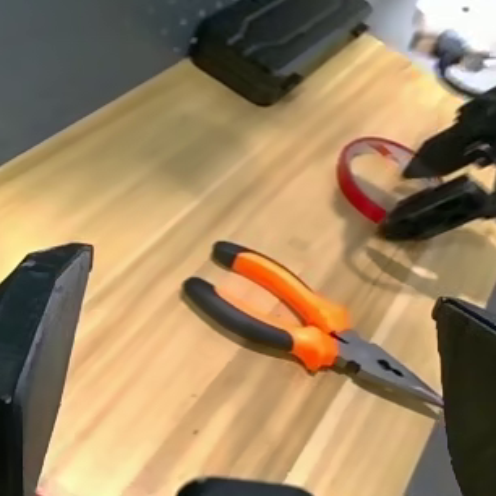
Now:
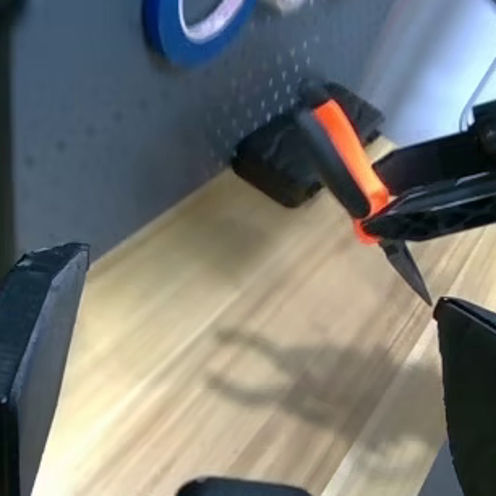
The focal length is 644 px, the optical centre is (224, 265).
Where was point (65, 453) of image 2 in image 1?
out of view
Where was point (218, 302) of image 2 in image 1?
[172, 211]
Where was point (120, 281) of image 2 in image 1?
[47, 185]
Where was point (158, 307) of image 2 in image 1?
[94, 216]
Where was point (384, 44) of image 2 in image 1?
out of view
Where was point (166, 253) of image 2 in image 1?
[106, 154]
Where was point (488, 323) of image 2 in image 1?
on the gripper
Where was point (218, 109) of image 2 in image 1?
out of view
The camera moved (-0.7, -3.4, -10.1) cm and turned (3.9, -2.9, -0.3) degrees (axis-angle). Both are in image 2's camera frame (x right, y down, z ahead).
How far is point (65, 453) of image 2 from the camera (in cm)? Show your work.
Match in image 1: out of view, so can't triangulate
Estimated depth ≈ 39.6 cm
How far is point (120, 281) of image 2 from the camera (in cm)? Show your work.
Match in image 1: (47, 185)
Lens distortion: small
With the camera's turn undone = (47, 185) rotated by (-3.9, 2.9, 0.3) degrees = (83, 229)
Parallax in y = 229 - 281 = -52 px
Pixels from centre = 229 - 265 = -36 px
Depth = (focal length · move down - pixels from centre · move ahead) / parallax = (644 · (-3.4) - (-36) · (-10.1)) / (-52) = (-2189.6 - 363.6) / (-52) = -2553.2 / (-52) = 49.1 cm
